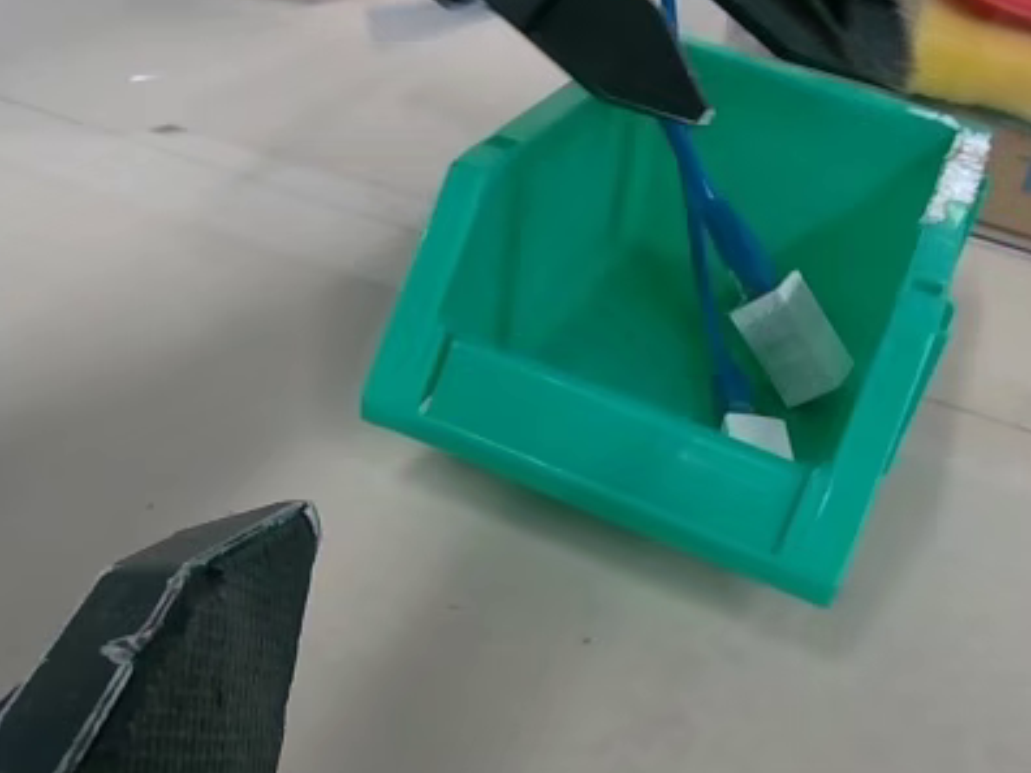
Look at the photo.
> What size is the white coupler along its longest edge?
35 mm
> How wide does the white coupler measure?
23 mm
